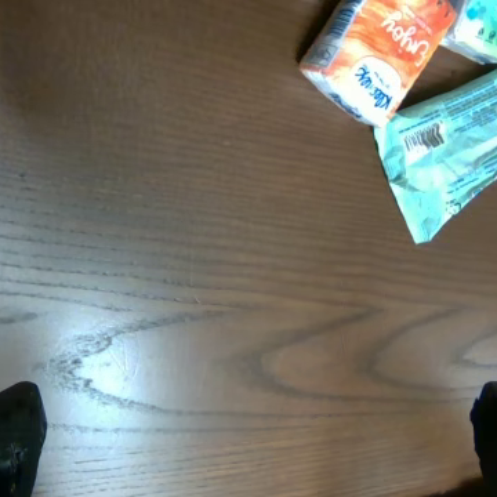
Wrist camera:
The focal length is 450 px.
how far is the teal packet at x=464, y=140 away from the gripper tips
Answer in inches. Answer in a sentence.
=> Distance from the claw tips to the teal packet at x=464, y=140 is estimated at 9.0 in.
Lateral offset, tool tip to the orange packet at x=378, y=40 (inches)? Answer in a sentence.
=> With respect to the gripper tips, the lateral displacement of the orange packet at x=378, y=40 is 2.4 in right.
How far does the arm still need to advance before the fingertips are even with the orange packet at x=378, y=40 (inches)? Answer in a sentence.
=> Looking down the gripper's axis, the fingertips are behind the orange packet at x=378, y=40 by 6.7 in.
